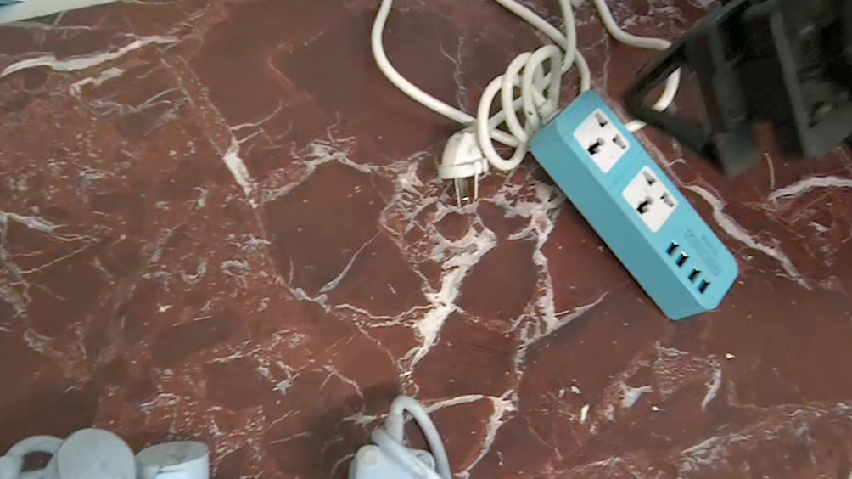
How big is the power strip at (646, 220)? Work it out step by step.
Physical size ~ 16.0 cm
Endpoints: (558, 114), (717, 306)
Size in pixels = sqrt((717 - 558)**2 + (306 - 114)**2) = 249 px
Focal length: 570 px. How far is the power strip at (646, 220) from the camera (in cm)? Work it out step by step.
Depth = focal length * physical size / size in pixels = 570 * 16.0 / 249 = 36.6 cm
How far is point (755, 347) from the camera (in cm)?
41.0
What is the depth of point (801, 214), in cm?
46.6
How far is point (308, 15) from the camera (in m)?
0.46
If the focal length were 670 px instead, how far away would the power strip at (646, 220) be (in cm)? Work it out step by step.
Depth = focal length * physical size / size in pixels = 670 * 16.0 / 249 = 43.1 cm
